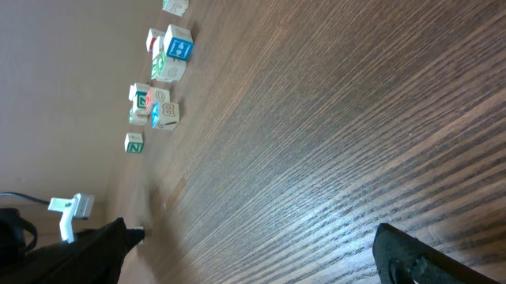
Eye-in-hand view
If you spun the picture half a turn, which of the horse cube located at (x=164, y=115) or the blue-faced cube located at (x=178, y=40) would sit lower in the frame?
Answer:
the blue-faced cube
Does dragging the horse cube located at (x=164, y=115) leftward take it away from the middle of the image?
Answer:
yes
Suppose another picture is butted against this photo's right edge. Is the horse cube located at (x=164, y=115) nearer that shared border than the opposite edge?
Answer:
no
